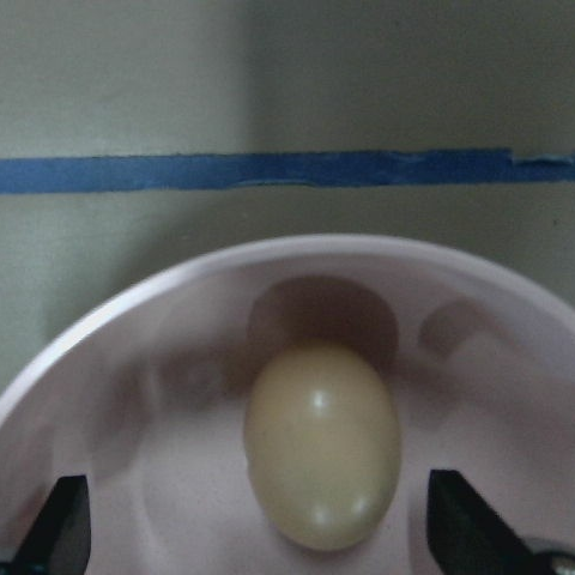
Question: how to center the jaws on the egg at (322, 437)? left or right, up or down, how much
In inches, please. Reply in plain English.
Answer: Jog 0.6 in to the right and 0.9 in up.

